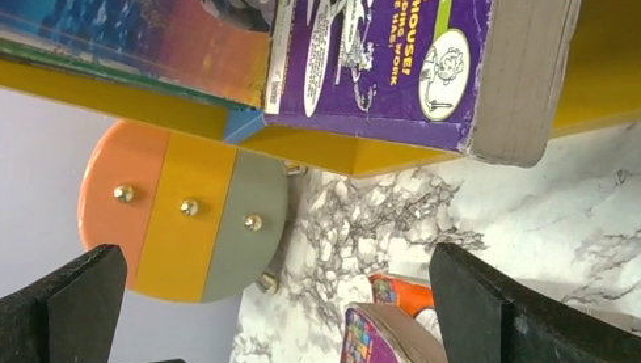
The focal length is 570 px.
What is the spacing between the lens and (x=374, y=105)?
0.182 metres

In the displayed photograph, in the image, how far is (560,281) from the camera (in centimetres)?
30.7

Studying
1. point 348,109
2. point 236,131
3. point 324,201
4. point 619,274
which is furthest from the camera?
point 324,201

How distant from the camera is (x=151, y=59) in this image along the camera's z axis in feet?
1.130

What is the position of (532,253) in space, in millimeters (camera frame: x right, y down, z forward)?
(121, 41, 328)

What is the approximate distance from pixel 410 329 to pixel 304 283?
0.299 metres

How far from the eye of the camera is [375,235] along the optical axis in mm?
512

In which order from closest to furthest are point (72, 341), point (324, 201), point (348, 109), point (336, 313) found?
point (72, 341), point (348, 109), point (336, 313), point (324, 201)

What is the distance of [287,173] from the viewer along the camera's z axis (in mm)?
702

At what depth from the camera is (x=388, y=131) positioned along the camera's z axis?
0.563 ft

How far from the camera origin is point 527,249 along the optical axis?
13.13 inches

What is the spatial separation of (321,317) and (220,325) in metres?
0.348

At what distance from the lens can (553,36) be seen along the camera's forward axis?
134 mm

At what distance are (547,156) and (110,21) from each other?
27.3cm

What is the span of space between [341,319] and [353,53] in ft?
1.229

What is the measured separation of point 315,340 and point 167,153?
264 millimetres

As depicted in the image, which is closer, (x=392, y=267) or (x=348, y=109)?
(x=348, y=109)

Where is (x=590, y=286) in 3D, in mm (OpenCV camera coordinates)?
(135, 52, 287)

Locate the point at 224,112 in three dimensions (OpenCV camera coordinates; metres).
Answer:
(-0.087, -0.063, 0.512)

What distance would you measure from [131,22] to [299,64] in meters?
0.140

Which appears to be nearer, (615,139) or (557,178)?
(615,139)

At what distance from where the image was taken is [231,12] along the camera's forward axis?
339mm

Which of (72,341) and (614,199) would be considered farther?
(614,199)
